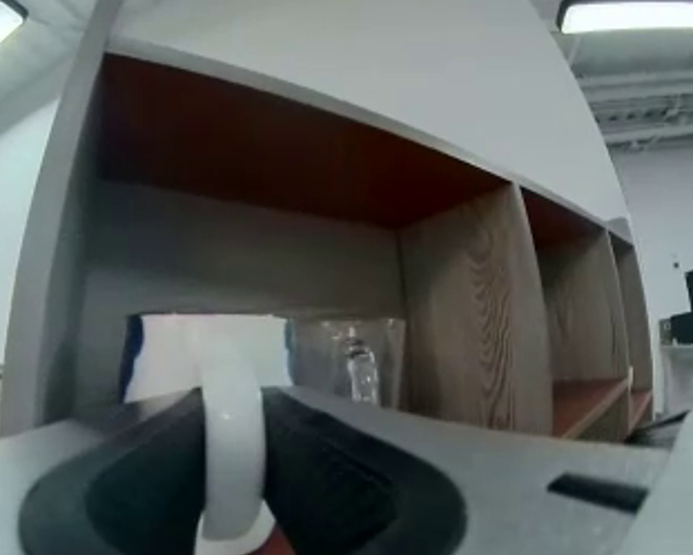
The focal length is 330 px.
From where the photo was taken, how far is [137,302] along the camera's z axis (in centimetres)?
20.5

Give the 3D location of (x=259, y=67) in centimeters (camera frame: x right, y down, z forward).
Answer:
(-27.5, -75.3, 104.1)

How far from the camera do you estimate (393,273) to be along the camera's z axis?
360 mm

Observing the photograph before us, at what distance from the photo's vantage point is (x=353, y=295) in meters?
0.324

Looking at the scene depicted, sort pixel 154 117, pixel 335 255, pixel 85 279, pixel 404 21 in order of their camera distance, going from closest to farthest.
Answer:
pixel 154 117 < pixel 85 279 < pixel 335 255 < pixel 404 21

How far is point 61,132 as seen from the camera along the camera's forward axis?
0.277 ft

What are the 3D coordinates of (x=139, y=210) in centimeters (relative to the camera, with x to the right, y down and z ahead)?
(-14.9, -4.7, 21.0)

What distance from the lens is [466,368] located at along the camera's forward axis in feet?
1.006

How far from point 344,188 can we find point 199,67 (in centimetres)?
15.2

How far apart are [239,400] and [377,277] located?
258 mm

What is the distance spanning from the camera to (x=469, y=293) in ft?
1.015

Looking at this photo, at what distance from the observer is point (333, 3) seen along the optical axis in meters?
1.036

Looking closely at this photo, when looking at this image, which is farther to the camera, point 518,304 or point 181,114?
point 518,304

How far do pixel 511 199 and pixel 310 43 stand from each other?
42.42 inches

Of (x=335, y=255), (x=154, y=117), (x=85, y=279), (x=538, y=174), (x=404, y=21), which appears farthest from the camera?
(x=404, y=21)

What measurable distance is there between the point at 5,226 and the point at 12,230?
0.107 m

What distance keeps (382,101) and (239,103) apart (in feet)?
3.000

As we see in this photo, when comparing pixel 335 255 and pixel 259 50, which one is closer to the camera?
pixel 335 255

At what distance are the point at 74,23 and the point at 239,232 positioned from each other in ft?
7.466

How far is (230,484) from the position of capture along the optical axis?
9.5cm

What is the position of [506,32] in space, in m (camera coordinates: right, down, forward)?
(0.548, -0.718, 0.901)

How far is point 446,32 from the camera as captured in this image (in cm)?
93.6

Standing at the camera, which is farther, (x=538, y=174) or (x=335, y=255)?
(x=538, y=174)
